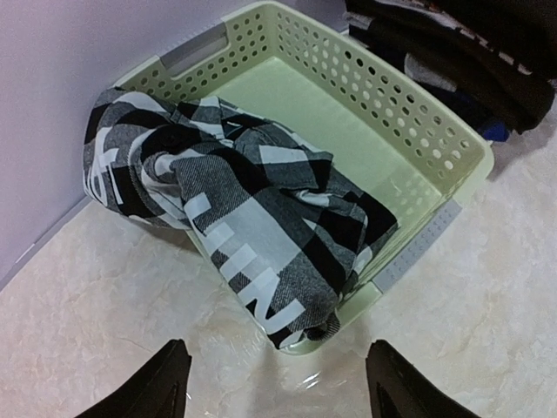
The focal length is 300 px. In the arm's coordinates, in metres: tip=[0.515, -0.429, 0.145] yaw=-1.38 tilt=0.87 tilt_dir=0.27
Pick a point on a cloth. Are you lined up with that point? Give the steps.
Cloth: at (517, 95)
Where the gripper would land, going straight down: (285, 350)
Error right in the picture: about 0.182 m
Error up in the picture: about 0.154 m
Picture right, in the arm's axes = (cos(yaw), sin(yaw)) = (cos(-1.38), sin(-1.38)) = (0.190, -0.982)
Picture up, in the arm's axes = (-sin(yaw), cos(yaw)) = (0.982, 0.190)
Move = error right * picture right + error up * picture up = 0.182 * (0.190, -0.982) + 0.154 * (0.982, 0.190) = (0.186, -0.149) m
New position = tip + move = (0.515, -0.429) + (0.186, -0.149) = (0.701, -0.578) m
Length of the move = sqrt(0.186^2 + (-0.149)^2) = 0.238 m
Lined up (within 0.02 m)? 0.238 >= 0.02, so no
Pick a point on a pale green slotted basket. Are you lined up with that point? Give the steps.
Pale green slotted basket: at (270, 60)
Where the gripper would land, going straight down: (285, 350)
Error right in the picture: about -0.023 m
Error up in the picture: about 0.320 m
Picture right, in the arm's axes = (cos(yaw), sin(yaw)) = (cos(-1.38), sin(-1.38)) = (0.190, -0.982)
Picture up, in the arm's axes = (-sin(yaw), cos(yaw)) = (0.982, 0.190)
Move = error right * picture right + error up * picture up = -0.023 * (0.190, -0.982) + 0.320 * (0.982, 0.190) = (0.310, 0.083) m
New position = tip + move = (0.515, -0.429) + (0.310, 0.083) = (0.825, -0.346) m
Length of the move = sqrt(0.310^2 + 0.083^2) = 0.321 m
Lined up (within 0.02 m)? 0.321 >= 0.02, so no
